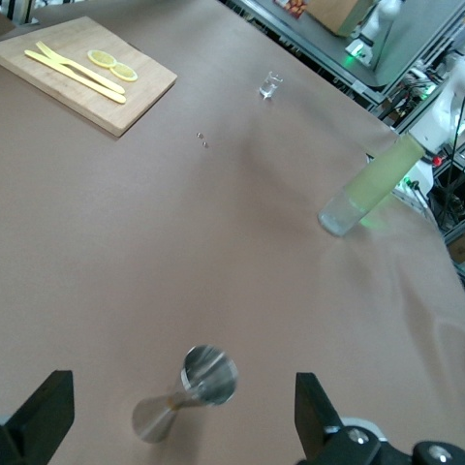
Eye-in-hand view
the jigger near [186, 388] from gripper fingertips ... 12.9 cm
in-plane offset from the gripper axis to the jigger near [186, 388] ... left: 0.8 cm, down: 6.2 cm
